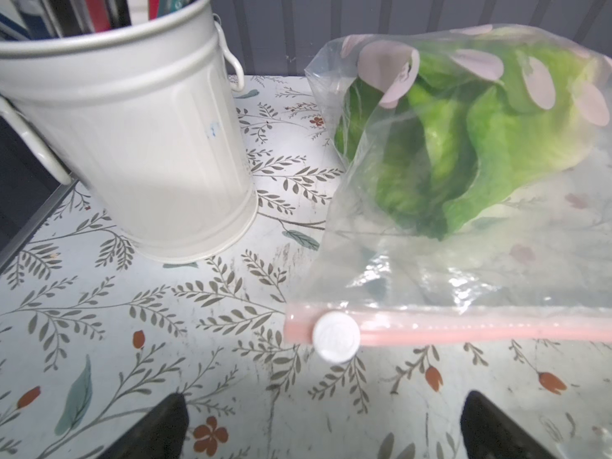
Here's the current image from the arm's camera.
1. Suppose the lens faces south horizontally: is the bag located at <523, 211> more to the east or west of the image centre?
west
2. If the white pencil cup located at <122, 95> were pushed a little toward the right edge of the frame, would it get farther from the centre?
no
